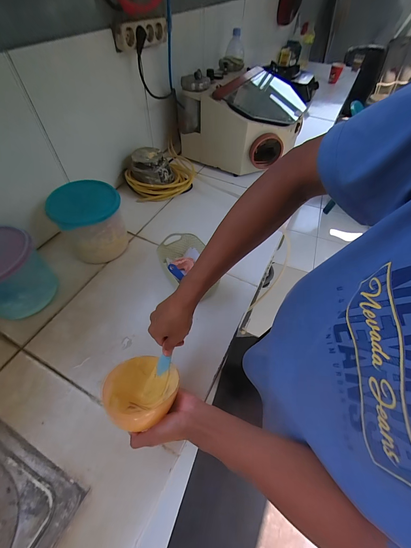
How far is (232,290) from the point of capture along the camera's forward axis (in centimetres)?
61.1

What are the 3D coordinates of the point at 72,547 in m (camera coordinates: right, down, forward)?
(-0.195, 0.400, 0.346)

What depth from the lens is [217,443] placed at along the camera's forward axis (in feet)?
1.09

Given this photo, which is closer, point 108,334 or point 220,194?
point 108,334

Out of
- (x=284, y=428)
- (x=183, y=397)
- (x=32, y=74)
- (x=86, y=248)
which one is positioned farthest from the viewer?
(x=32, y=74)

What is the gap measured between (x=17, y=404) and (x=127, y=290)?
29.9cm

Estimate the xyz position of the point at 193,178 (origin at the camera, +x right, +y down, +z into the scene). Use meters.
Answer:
(-0.041, -0.338, 0.842)

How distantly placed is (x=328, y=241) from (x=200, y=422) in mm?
1984

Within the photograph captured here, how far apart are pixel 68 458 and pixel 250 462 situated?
1.036 feet

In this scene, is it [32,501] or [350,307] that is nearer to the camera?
[350,307]

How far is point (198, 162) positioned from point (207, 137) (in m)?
0.11

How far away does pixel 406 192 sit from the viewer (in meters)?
0.21

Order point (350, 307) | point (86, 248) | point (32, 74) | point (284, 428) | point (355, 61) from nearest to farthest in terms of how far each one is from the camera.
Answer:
point (350, 307) → point (284, 428) → point (86, 248) → point (32, 74) → point (355, 61)

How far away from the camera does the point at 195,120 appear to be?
0.86 meters

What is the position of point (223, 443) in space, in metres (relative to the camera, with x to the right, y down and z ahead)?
(0.025, 0.235, 0.330)

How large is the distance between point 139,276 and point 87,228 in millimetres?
164

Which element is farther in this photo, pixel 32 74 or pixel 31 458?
pixel 32 74

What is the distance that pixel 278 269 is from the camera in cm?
157.4

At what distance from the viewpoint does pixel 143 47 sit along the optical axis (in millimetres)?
694

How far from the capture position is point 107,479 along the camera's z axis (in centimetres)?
39.0

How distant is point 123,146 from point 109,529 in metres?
1.08

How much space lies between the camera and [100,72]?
681mm

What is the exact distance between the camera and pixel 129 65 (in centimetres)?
67.7
